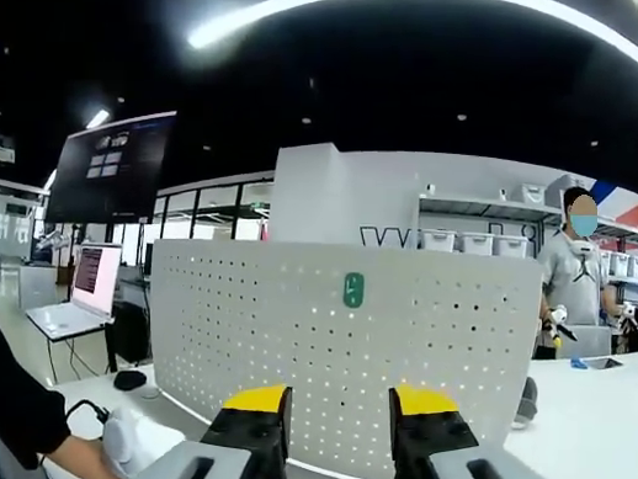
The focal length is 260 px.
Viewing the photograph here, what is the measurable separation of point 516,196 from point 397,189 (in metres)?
1.336

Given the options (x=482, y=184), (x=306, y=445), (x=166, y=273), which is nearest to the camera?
(x=306, y=445)

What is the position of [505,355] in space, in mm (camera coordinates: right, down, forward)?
(227, 137, 235)

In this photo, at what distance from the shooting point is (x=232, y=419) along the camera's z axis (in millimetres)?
70

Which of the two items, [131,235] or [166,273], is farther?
[131,235]

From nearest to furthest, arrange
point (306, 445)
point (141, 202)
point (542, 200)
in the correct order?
point (306, 445)
point (141, 202)
point (542, 200)

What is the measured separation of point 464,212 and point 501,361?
8.046 ft

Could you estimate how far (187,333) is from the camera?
0.434m

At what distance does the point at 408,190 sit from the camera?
2737 mm

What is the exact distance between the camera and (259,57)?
1994 mm

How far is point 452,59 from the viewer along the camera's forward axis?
1.637 m

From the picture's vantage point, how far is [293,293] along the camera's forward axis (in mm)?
354

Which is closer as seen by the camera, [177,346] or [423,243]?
[177,346]

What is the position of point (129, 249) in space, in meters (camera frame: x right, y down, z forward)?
(-4.509, 0.110, 5.022)

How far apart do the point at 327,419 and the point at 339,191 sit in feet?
9.179

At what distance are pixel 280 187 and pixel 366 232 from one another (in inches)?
45.70

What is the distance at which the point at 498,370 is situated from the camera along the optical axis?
0.770 ft

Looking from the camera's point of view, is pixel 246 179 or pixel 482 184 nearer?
pixel 482 184

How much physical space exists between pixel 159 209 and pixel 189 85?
3.722 metres

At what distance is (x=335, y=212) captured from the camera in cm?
291.1

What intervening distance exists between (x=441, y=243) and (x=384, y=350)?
1.950m

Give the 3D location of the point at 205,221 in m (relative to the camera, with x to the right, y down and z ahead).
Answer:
(-2.114, -0.376, 4.525)

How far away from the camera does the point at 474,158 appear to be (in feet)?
8.296
